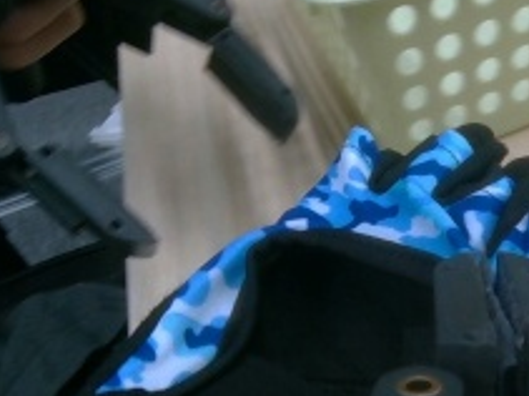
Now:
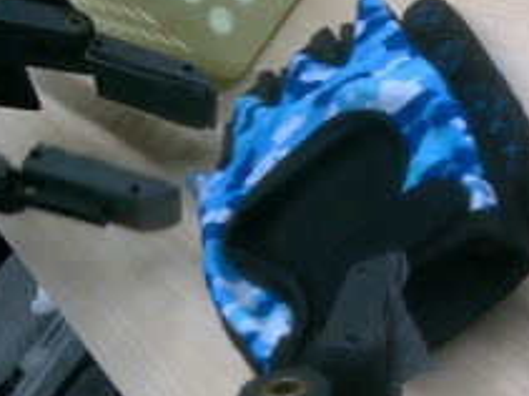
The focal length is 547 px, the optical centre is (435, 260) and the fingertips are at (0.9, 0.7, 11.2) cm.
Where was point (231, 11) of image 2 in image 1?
[429, 95]
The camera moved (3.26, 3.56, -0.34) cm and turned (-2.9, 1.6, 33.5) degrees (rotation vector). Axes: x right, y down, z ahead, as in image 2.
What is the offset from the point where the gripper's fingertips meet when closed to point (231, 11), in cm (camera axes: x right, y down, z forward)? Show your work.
Match in image 1: (429, 95)
Lens distortion: small
Corrected for the turn = (429, 95) rotated by (2.9, -1.6, -33.5) degrees = (315, 101)
Shift in y = 101 - 11 = 90 px
Pixels from centre = 101 - 260 = -159 px
Depth = (focal length × move down - pixels from centre × move ahead) / shift = (547 × 3.56 - (-159) × (-0.34)) / 90 = (1947.32 - 54.06) / 90 = 1893.26 / 90 = 21.0 cm
Right of the camera = (x - centre x) × depth / focal length = (231 - 435) × 21.0 / 547 = -7.8 cm
Down from the camera = (y - centre y) × depth / focal length = (11 - 260) × 21.0 / 547 = -9.6 cm
Offset = (right, down, depth) - fingertips = (-7.8, -9.6, 21.0) - (0.9, 0.7, 11.2) = (-8.7, -10.3, 9.8) cm
If I closed now, would that point be between the fingertips? no
